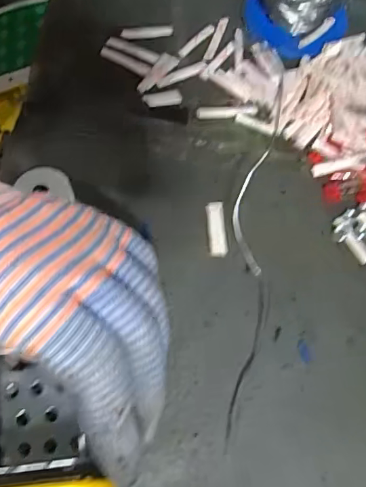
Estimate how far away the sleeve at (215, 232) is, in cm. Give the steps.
Endpoints: (213, 202), (219, 257)
Actual span: about 2.8 cm
Apparent span = sqrt((219 - 213)^2 + (257 - 202)^2) = 55 px
Focal length: about 510 px
Distance = focal length * actual span / apparent span = 510 * 2.8 / 55 = 26.0 cm
